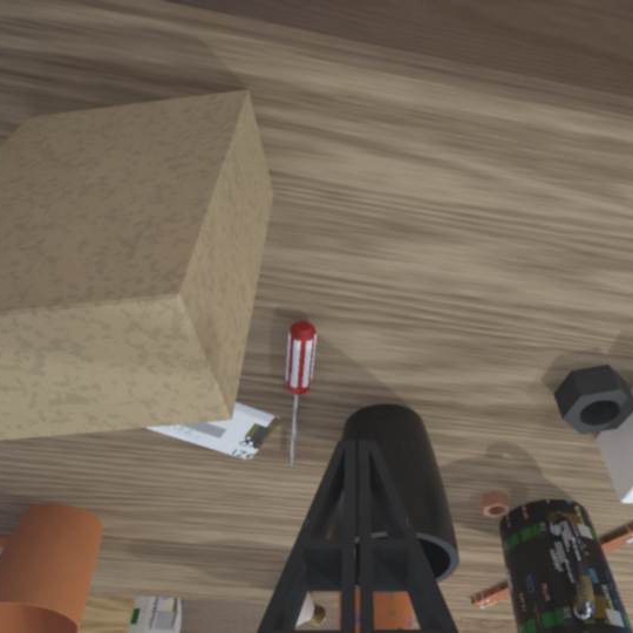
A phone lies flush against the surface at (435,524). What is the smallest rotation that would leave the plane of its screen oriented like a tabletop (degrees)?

roughly 89°

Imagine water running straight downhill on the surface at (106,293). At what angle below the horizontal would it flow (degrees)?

roughly 90°

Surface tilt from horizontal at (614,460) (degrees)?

roughly 90°

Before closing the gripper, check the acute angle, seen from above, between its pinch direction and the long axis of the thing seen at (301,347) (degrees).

roughly 83°

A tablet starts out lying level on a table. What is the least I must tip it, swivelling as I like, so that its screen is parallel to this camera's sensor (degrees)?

roughly 42°

